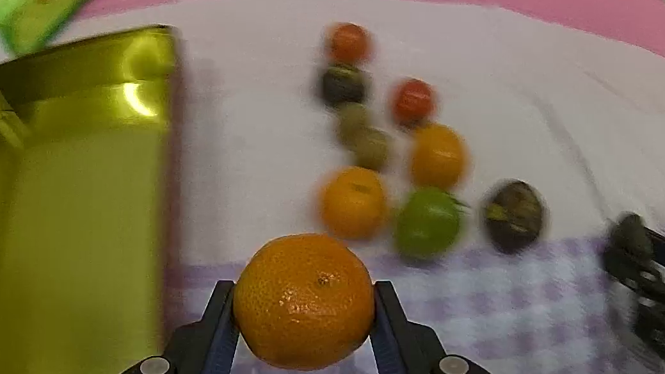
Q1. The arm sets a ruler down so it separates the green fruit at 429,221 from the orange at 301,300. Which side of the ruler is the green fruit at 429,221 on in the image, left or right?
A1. right

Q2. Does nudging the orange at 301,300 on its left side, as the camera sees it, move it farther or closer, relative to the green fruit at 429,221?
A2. closer

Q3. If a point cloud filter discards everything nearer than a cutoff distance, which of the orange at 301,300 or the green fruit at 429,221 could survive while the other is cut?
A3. the green fruit

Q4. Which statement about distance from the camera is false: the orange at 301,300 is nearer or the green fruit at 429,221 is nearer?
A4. the green fruit is nearer

